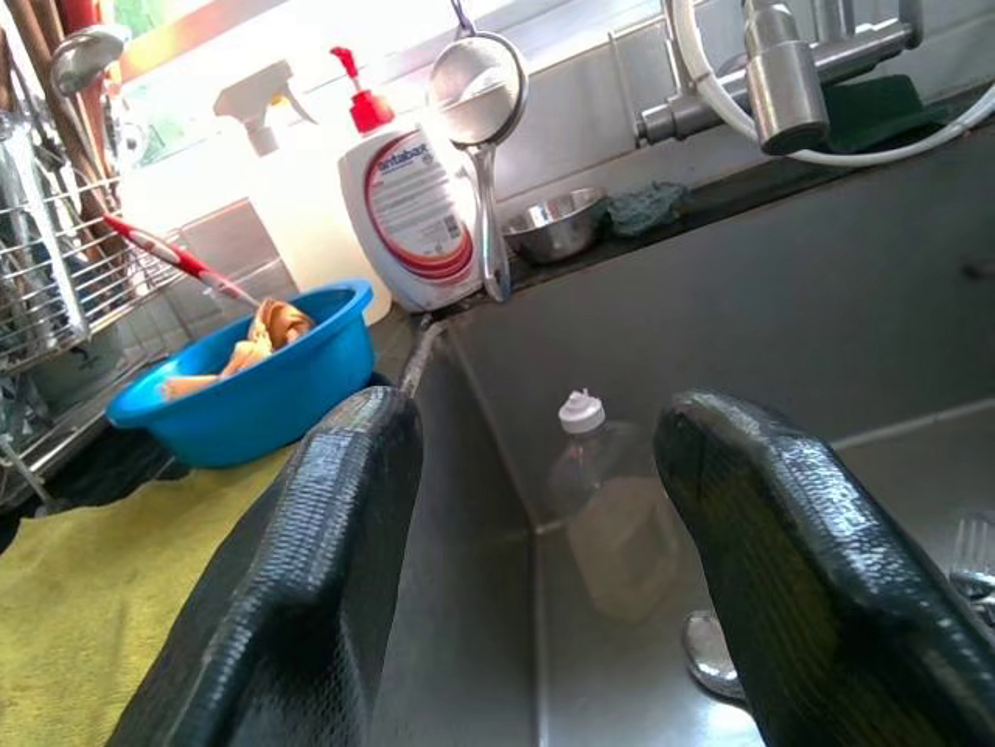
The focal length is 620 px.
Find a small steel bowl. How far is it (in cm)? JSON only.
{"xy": [557, 226], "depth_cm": 45.3}
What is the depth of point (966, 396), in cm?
49.1
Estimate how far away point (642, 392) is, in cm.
50.1
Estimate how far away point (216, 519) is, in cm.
30.5
